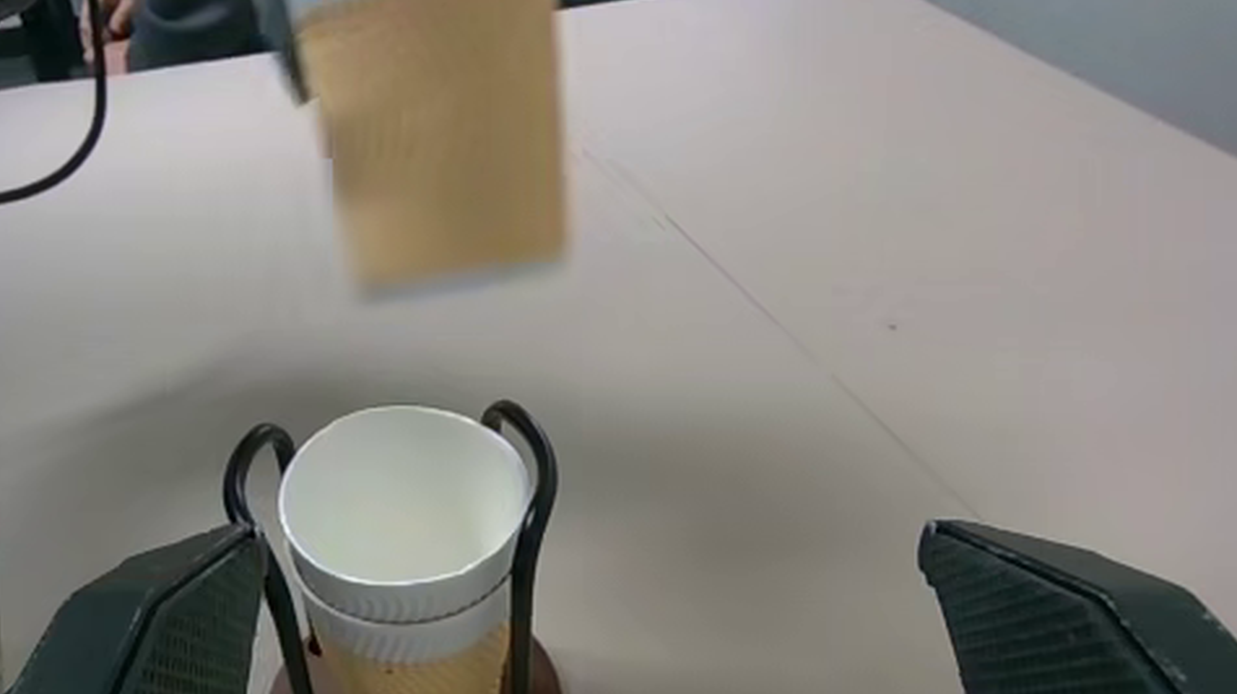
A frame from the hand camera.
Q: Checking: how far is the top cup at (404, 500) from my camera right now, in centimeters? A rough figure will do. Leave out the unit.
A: 30
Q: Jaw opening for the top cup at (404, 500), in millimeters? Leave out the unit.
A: 66
